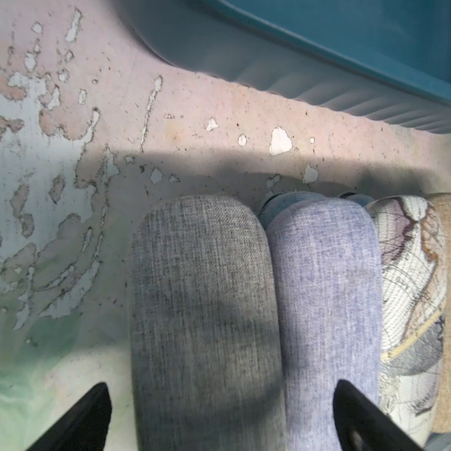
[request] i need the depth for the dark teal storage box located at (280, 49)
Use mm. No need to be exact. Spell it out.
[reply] one hundred nine millimetres
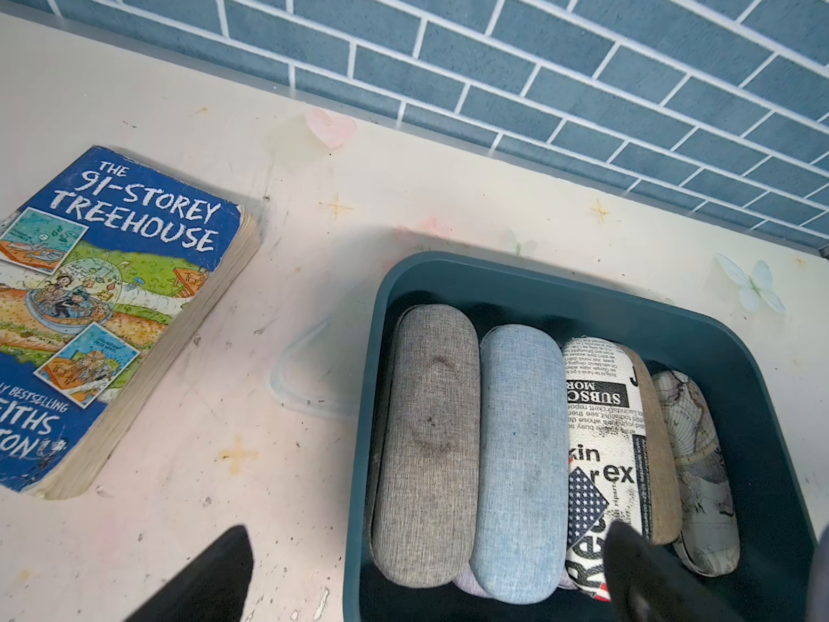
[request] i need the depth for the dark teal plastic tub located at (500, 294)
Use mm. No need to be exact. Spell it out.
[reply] two hundred ninety-nine millimetres
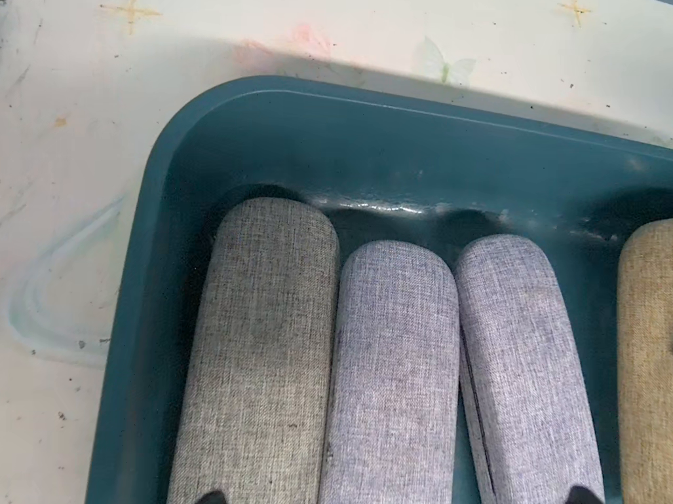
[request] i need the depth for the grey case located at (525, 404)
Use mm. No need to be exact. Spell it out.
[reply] two hundred eight millimetres
